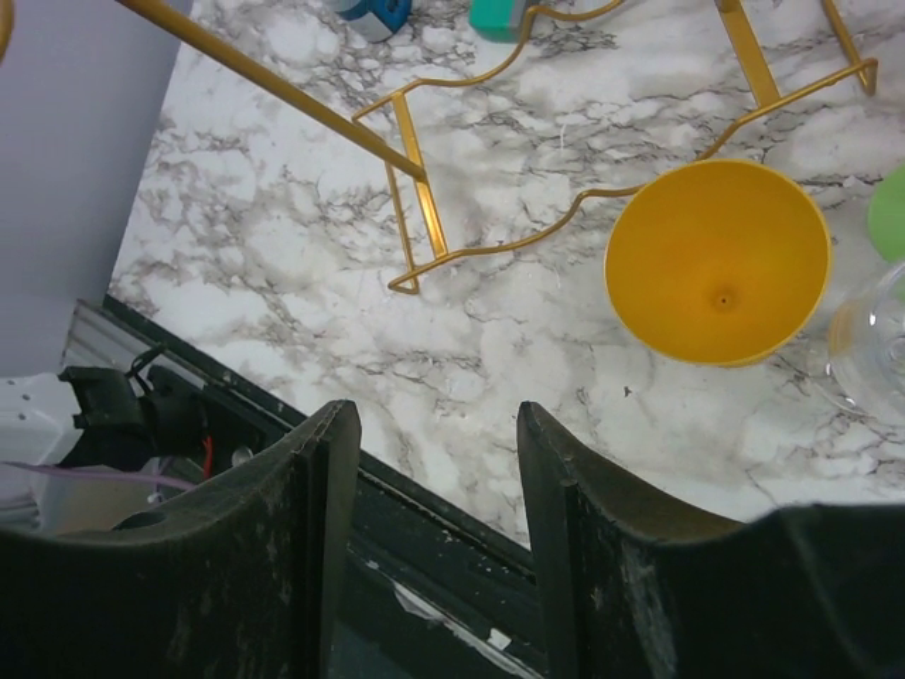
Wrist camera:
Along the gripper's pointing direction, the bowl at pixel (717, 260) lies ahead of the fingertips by 6 in.
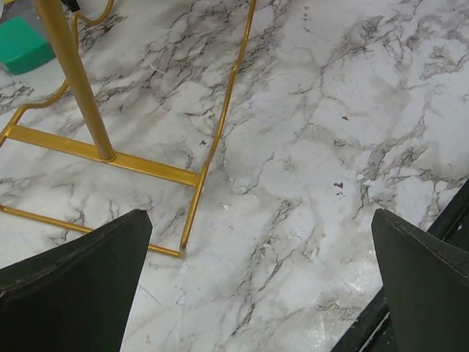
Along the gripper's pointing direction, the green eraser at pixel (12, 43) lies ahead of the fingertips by 9 in.
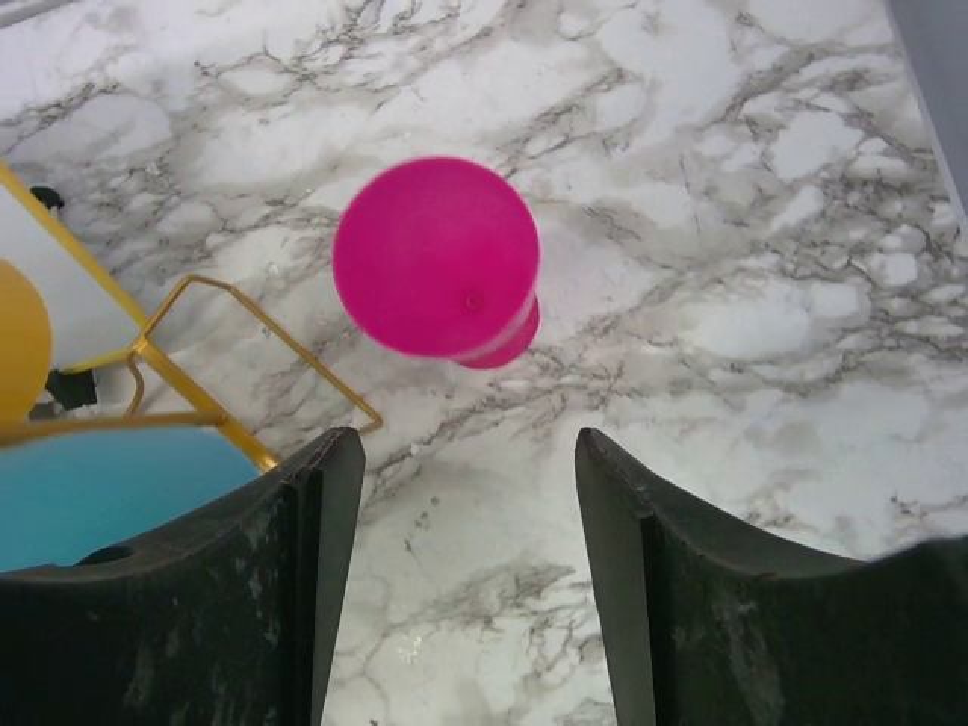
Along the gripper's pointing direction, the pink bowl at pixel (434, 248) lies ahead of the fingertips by 5 in.
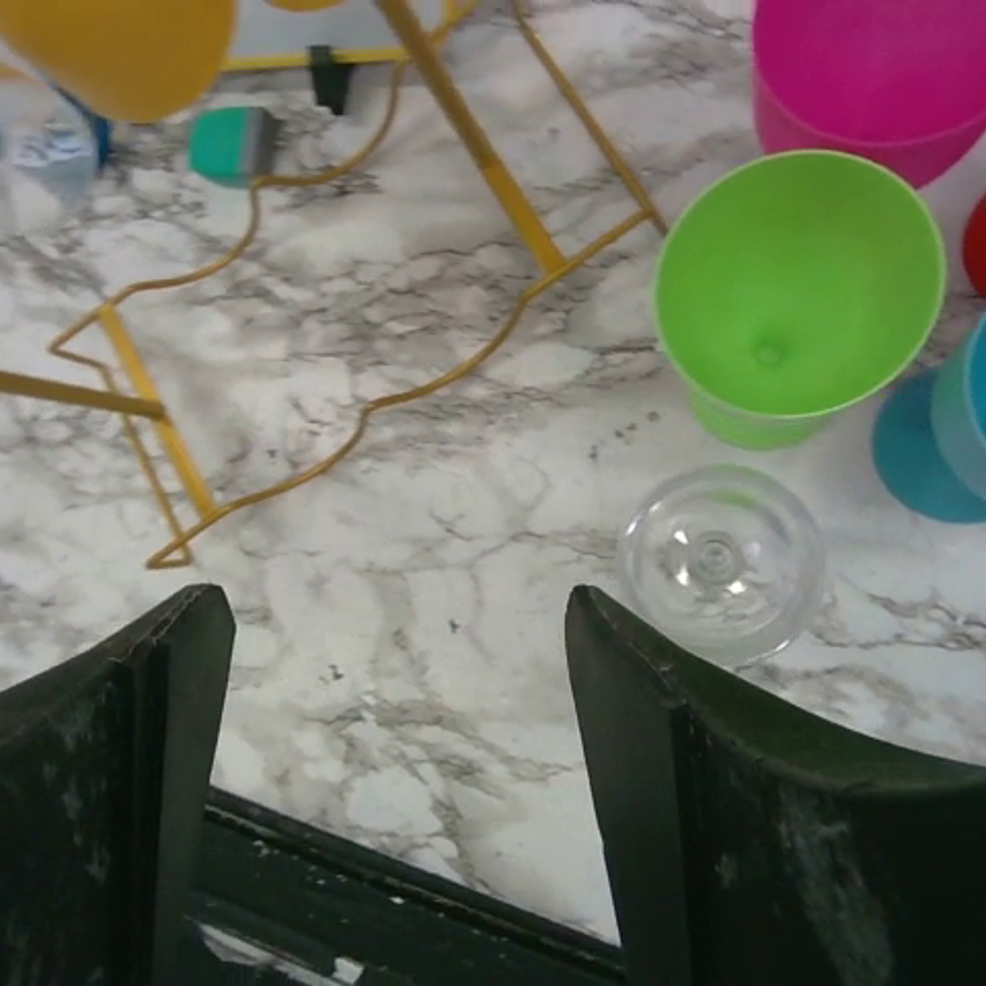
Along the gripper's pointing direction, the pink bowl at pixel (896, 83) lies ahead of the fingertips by 8 in.
